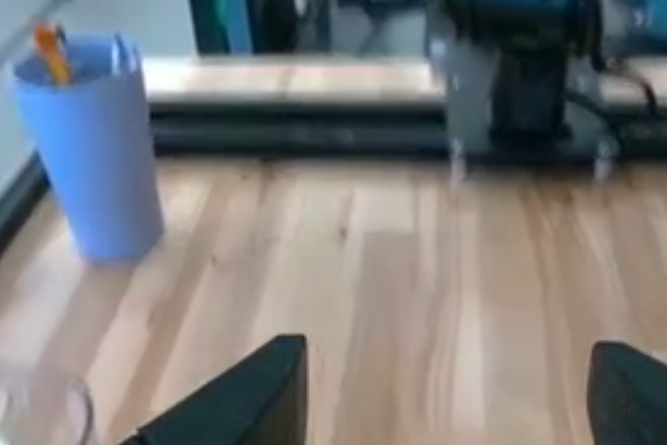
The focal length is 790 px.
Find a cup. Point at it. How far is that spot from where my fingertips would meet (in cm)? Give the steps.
Where the fingertips would meet: at (458, 390), depth ≈ 11.0 cm
Cup: at (83, 115), depth ≈ 46.0 cm
Ahead = object depth - fingertip depth = 46.0 - 11.0 = 35.0 cm
Right of the fingertips ≈ -18.6 cm
Down from the fingertips ≈ -9.9 cm
Straight-line distance = √(ahead² + right² + down²) = √(35.0² + (-18.6)² + (-9.9)²) = 40.9 cm
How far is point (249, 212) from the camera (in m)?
0.568
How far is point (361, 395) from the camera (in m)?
0.428
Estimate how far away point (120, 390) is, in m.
0.436
